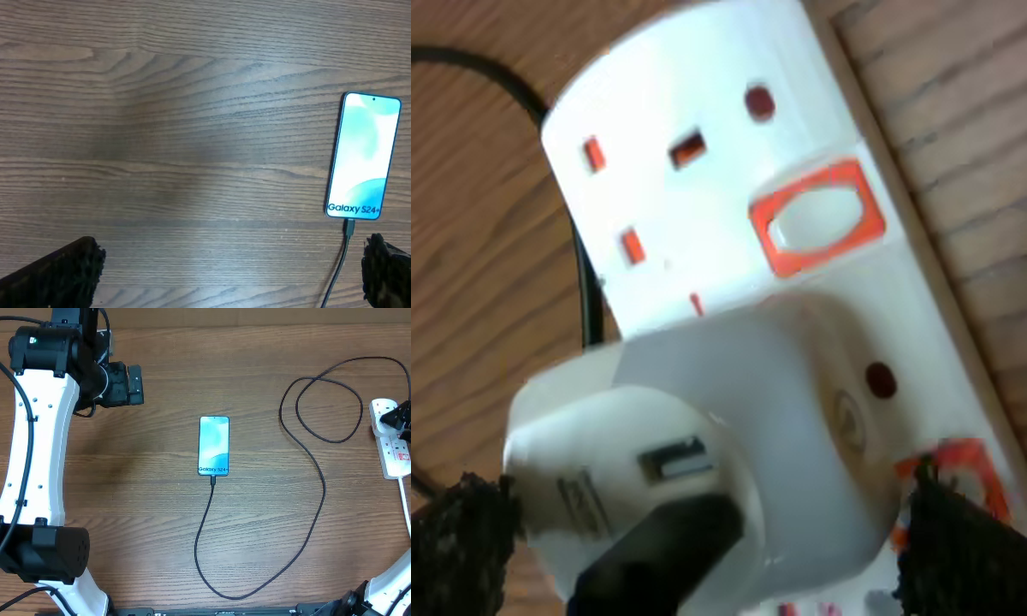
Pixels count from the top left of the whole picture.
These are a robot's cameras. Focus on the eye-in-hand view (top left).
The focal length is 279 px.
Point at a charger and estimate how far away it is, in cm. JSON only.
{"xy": [347, 231], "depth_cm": 36.1}
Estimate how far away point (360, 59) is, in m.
0.335
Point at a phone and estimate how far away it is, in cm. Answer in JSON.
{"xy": [366, 154], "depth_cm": 34.5}
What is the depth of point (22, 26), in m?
0.288
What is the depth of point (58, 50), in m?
0.295
